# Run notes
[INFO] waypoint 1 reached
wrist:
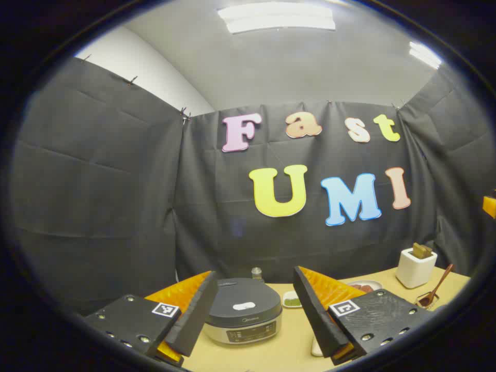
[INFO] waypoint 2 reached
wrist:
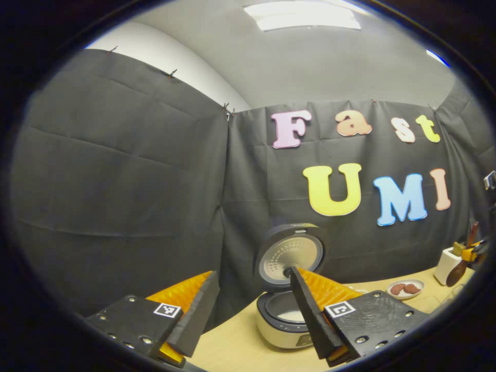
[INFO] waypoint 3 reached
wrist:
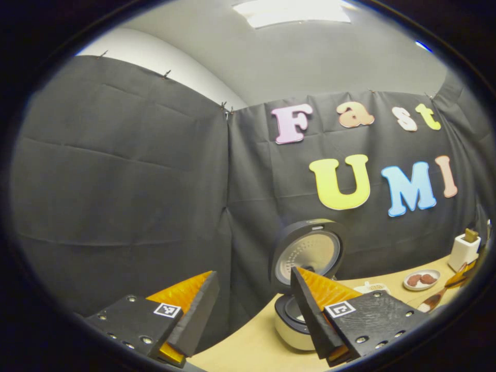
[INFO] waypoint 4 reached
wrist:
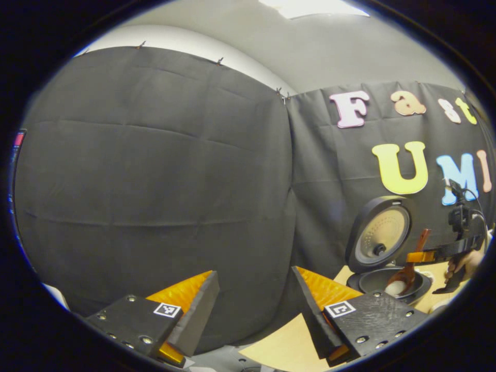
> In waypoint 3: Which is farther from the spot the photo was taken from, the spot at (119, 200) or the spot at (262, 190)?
The spot at (262, 190) is deeper.
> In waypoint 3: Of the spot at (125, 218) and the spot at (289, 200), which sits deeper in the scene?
The spot at (289, 200) is further.
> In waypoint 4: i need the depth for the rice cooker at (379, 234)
I'd estimate 14.4 inches.
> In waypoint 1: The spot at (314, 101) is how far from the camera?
46.4 inches.
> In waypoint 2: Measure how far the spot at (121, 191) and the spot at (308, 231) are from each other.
Best guess: 29.4 inches.
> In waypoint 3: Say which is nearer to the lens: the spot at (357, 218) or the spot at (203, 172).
That would be the spot at (357, 218).
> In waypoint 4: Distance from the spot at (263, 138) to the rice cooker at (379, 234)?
Close to 33.8 inches.
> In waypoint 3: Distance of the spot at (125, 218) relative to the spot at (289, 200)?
Looks like 33.8 inches.
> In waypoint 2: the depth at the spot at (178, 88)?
The depth is 35.6 inches.
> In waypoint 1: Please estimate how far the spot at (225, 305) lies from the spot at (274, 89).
About 129.2 inches, straight-line.
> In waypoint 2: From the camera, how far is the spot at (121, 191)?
Depth: 22.1 inches.
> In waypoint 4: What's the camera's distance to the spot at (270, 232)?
The spot at (270, 232) sits about 34.9 inches away.
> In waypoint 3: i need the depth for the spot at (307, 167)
Looks like 37.5 inches.
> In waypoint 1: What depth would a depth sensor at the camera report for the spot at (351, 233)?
Maybe 32.2 inches.
